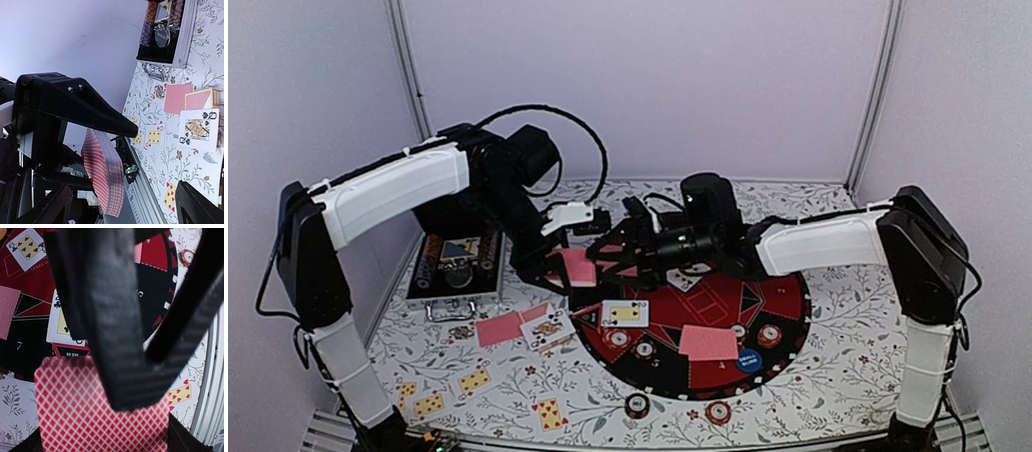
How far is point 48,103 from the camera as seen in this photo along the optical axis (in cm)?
10.5

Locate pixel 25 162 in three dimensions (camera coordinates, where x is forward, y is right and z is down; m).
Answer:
(0.135, -0.084, 0.049)

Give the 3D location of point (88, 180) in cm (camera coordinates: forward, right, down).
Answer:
(14.3, -2.3, 6.5)

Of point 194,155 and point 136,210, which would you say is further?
point 136,210

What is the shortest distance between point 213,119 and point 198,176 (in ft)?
0.344

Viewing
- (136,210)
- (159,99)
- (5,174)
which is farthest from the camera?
(136,210)

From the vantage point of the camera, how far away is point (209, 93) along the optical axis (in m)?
0.208

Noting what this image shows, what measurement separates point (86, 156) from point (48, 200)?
0.076 m

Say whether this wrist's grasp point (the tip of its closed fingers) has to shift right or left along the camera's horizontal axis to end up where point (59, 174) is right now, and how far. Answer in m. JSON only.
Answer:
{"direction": "left", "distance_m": 0.057}

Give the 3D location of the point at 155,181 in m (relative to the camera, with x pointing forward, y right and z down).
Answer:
(0.350, 0.104, 0.168)

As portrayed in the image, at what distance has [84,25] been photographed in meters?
0.498

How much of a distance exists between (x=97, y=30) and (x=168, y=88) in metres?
0.344

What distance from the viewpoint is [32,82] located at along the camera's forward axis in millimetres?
105

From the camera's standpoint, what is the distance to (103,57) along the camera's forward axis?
57.3 cm

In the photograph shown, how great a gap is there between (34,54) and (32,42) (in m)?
0.046

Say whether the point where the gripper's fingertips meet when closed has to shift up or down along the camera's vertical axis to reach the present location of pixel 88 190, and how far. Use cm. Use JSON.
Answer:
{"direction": "down", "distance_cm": 2.4}

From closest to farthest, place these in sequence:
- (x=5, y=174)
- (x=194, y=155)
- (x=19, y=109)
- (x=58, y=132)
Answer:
(x=5, y=174)
(x=19, y=109)
(x=58, y=132)
(x=194, y=155)

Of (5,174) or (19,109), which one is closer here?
(5,174)

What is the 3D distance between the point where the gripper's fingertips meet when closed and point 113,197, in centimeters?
1.0

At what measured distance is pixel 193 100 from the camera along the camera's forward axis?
9.55 inches

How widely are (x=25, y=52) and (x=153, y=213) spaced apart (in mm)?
643

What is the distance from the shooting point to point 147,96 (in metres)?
0.444

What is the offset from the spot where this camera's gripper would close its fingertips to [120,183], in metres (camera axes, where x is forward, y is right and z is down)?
(0.001, -0.001, -0.006)

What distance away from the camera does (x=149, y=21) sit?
1.290 feet

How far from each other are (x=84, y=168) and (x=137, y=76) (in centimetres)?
42.5

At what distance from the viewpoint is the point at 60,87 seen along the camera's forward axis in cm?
10.9

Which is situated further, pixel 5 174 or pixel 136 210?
pixel 136 210
